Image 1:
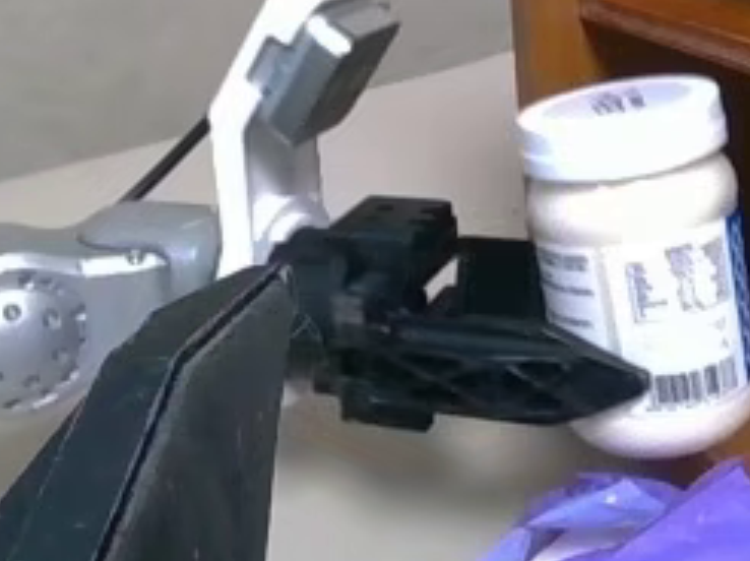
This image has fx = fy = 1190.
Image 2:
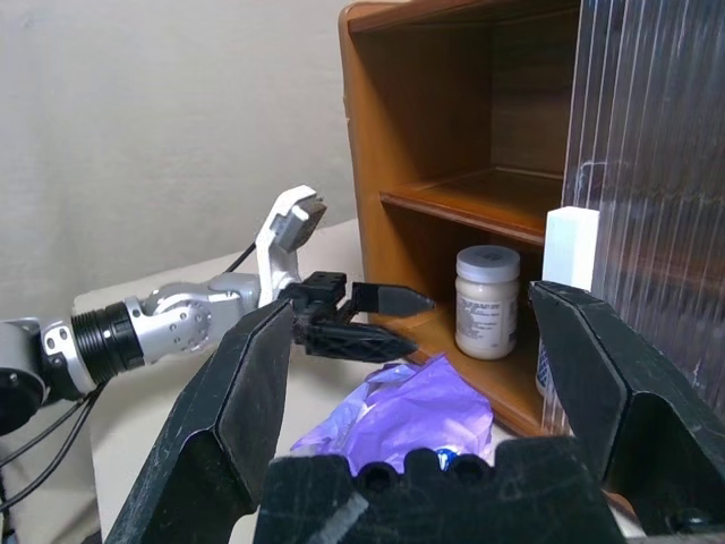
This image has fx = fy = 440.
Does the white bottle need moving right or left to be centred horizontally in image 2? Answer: left
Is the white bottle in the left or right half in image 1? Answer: right
